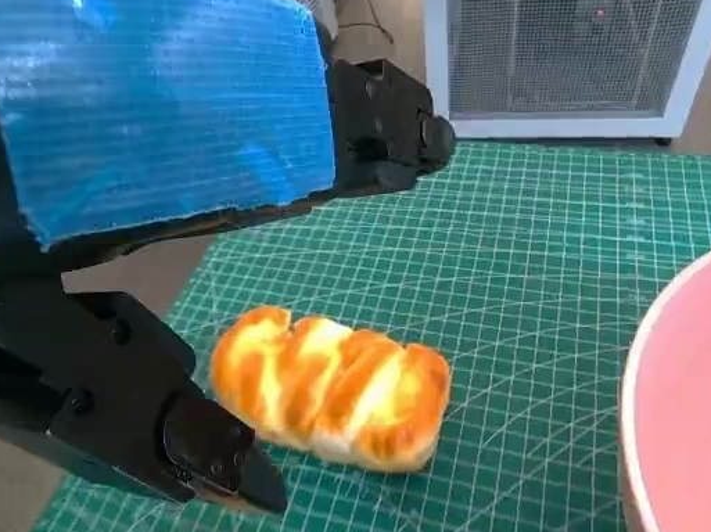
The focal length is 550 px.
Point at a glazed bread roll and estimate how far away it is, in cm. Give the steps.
Pixel: (333, 391)
Endpoints: (214, 357), (440, 420)
Size in pixels = √((440 - 214)² + (420 - 357)²) = 235 px
Real size ≈ 10.6 cm
Distance from the camera = focal length · real size / size in pixels = 550 · 10.6 / 235 = 24.8 cm
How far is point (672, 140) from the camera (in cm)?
136.8
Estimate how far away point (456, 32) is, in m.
1.30
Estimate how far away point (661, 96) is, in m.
1.30
